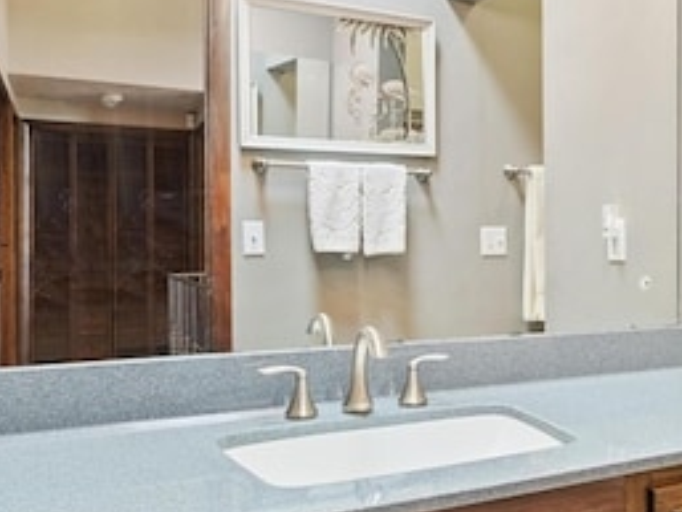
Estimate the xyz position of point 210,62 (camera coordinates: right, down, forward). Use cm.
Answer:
(-22, -36, 151)

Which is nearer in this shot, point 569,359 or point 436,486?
point 436,486

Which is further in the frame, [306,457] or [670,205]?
[670,205]

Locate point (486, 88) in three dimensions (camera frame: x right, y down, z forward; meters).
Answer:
(0.33, -0.37, 1.69)

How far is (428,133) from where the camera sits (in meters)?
1.67

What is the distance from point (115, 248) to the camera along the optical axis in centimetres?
147

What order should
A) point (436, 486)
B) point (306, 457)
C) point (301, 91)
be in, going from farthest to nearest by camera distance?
point (301, 91), point (306, 457), point (436, 486)

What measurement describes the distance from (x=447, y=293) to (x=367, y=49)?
0.53m

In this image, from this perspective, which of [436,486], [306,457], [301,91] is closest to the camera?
[436,486]

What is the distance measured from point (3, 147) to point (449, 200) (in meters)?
0.81

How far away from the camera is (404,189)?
1660 millimetres

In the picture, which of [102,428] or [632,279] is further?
[632,279]

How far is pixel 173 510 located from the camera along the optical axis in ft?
2.96

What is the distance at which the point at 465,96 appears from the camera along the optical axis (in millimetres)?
1686

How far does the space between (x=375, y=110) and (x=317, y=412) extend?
639 mm

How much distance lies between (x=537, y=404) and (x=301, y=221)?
580 millimetres

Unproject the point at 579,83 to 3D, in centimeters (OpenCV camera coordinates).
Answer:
(56, -40, 173)

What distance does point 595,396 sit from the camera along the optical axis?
56.4 inches

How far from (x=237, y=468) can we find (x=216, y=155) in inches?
25.5

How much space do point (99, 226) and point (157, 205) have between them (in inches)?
3.9

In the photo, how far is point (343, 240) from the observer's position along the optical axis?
1.61m

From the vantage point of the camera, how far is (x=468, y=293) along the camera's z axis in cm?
164

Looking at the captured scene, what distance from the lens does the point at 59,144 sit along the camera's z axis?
4.77 feet
